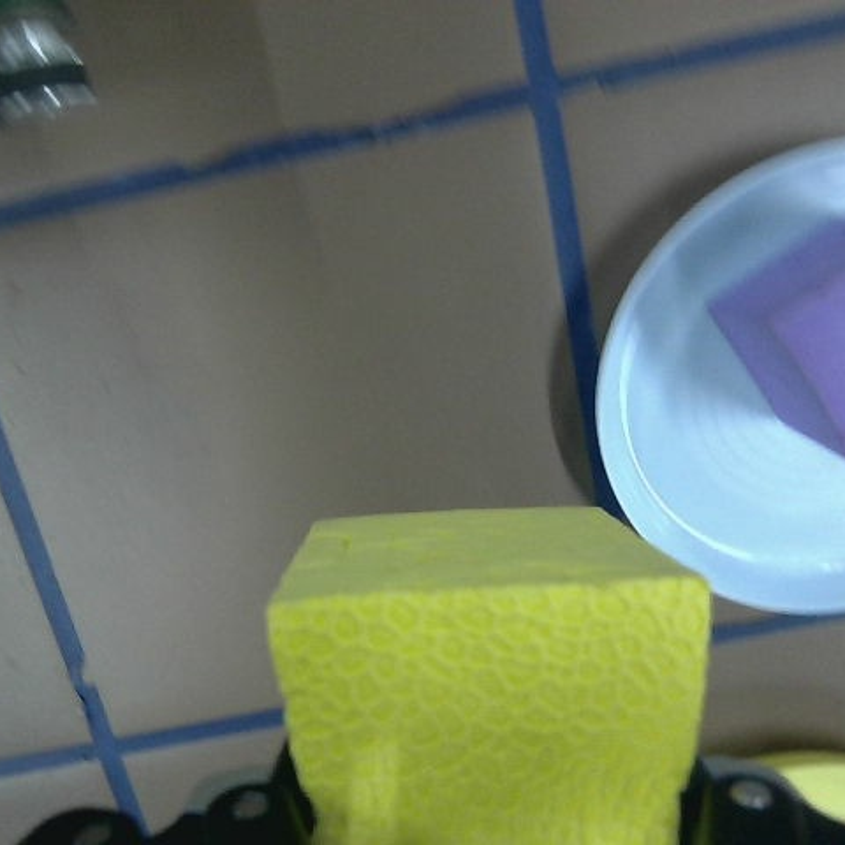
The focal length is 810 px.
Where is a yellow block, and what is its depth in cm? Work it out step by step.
Position in the image: (490, 678)
Endpoints: (277, 676), (705, 676)
Span in pixels = 705 - 277 = 428 px
Physical span ≈ 6.1 cm
Depth = focal length · physical span / span in pixels = 810 · 6.1 / 428 = 11.5 cm
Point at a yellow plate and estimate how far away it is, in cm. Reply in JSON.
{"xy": [807, 773], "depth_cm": 37.8}
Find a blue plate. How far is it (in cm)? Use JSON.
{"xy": [699, 414], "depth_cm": 33.5}
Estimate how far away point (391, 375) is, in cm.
32.9
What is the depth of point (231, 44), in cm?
28.2
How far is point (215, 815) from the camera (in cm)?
10.8
